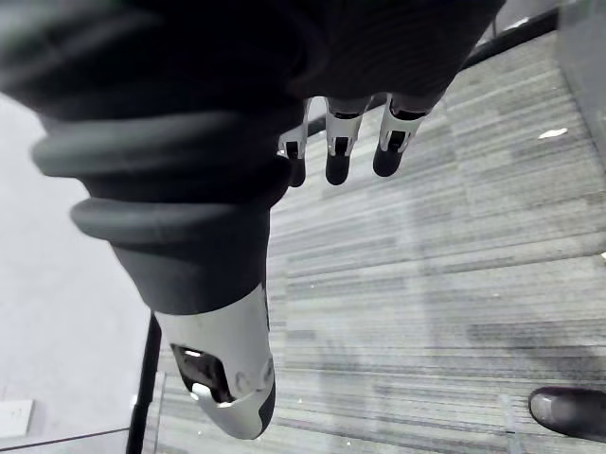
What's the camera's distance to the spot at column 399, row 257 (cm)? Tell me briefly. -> It's 61.3 cm away.
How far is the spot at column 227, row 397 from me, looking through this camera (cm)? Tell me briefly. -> Around 9.8 cm.
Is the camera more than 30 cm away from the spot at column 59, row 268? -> yes
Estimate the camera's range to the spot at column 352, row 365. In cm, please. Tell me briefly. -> 60.4 cm, roughly.
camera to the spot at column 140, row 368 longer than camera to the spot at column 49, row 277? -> yes
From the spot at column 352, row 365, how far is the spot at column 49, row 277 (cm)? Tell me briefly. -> 79.8 cm or so.
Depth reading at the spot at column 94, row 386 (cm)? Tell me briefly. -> 77.1 cm or so.
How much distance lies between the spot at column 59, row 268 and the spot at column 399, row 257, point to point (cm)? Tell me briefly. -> Somewhere around 87.5 cm.
